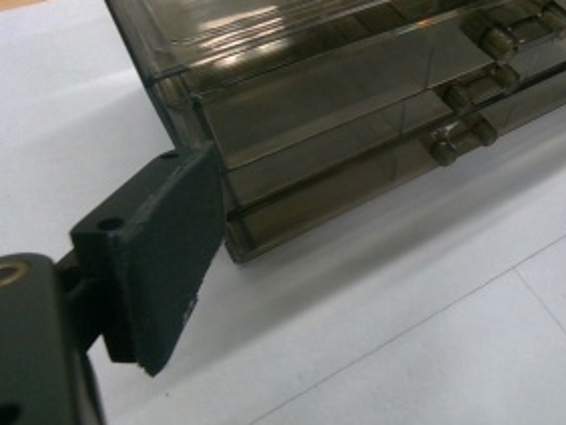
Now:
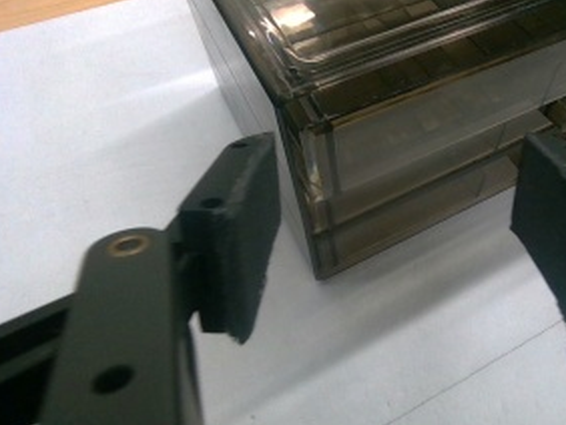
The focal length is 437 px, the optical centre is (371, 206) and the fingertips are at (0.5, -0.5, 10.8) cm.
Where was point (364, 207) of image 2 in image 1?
[269, 190]
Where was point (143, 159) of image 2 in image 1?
[71, 153]
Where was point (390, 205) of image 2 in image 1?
[298, 188]
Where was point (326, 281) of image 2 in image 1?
[244, 265]
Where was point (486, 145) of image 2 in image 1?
[390, 128]
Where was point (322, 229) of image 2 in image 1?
[228, 212]
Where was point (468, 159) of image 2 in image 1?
[372, 143]
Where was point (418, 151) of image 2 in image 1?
[310, 132]
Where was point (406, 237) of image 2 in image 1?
[325, 222]
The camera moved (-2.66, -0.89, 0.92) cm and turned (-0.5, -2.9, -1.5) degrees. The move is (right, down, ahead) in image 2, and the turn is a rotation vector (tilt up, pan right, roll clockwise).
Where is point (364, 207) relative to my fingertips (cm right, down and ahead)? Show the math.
Same point in image 1: (269, 190)
Lens distortion: small
Corrected for the turn = (269, 190) rotated by (0.5, 2.9, 1.5) degrees = (293, 184)
Parallax in x = 293 - 364 = -71 px
Pixels from centre = 293 - 371 = -78 px
Depth = (focal length × move right - pixels from centre × move ahead) / parallax = (437 × (-2.66) - (-78) × 0.92) / (-71) = (-1162.42 - (-71.76)) / (-71) = -1090.66 / (-71) = 15.4 cm
Right of the camera = (x - centre x) × depth / focal length = (364 - 371) × 15.4 / 437 = -0.2 cm
Down from the camera = (y - centre y) × depth / focal length = (207 - 206) × 15.4 / 437 = 0.0 cm
From the fingertips = (right, down, depth) - fingertips = (-0.2, 0.0, 15.4) - (0.5, -0.5, 10.8) = (-0.7, 0.5, 4.6) cm
If I closed now, would that point be between the fingertips? no
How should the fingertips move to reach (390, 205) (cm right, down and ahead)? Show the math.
Same point in image 1: (298, 188)
Lens distortion: small
Corrected for the turn = (298, 188) rotated by (0.5, 2.9, 1.5) degrees = (321, 183)
Parallax in x = 321 - 390 = -69 px
Pixels from centre = 321 - 371 = -50 px
Depth = (focal length × move right - pixels from centre × move ahead) / parallax = (437 × (-2.66) - (-50) × 0.92) / (-69) = (-1162.42 - (-46)) / (-69) = -1116.42 / (-69) = 16.2 cm
Right of the camera = (x - centre x) × depth / focal length = (390 - 371) × 16.2 / 437 = 0.7 cm
Down from the camera = (y - centre y) × depth / focal length = (205 - 206) × 16.2 / 437 = 0.0 cm
From the fingertips = (right, down, depth) - fingertips = (0.7, 0.0, 16.2) - (0.5, -0.5, 10.8) = (0.2, 0.5, 5.4) cm
If I closed now, would that point be between the fingertips? no
